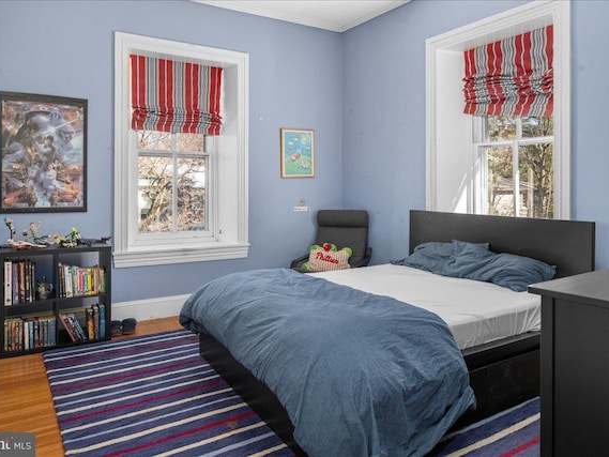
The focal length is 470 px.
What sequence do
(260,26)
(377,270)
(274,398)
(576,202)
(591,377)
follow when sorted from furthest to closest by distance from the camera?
(260,26) > (377,270) > (576,202) > (274,398) > (591,377)

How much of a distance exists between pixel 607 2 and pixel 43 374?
13.8 feet

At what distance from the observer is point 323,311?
2186 millimetres

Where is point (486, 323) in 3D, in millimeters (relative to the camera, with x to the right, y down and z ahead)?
(917, 480, 2380)

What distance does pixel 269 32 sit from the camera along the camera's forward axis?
4.66 meters

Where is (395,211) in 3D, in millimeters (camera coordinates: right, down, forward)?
(881, -166, 4571)

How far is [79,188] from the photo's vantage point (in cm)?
379

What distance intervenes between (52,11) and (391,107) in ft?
9.72

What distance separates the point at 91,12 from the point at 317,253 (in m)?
2.80

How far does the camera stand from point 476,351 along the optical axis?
2.27 m

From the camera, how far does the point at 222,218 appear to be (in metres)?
4.72

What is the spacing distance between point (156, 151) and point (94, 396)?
94.9 inches

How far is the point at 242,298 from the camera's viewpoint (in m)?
2.58

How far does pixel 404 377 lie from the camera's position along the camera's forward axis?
182cm

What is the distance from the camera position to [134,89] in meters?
4.15

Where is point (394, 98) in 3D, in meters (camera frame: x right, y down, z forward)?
(0.86, -1.24, 4.50)

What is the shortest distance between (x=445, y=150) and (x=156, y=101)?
262 cm

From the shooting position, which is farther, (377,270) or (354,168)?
(354,168)

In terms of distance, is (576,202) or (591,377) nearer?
(591,377)

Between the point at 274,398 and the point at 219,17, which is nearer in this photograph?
the point at 274,398

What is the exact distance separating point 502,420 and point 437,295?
2.40ft

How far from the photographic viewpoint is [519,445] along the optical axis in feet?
6.87

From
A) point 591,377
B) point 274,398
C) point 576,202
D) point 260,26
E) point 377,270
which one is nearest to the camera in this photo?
point 591,377
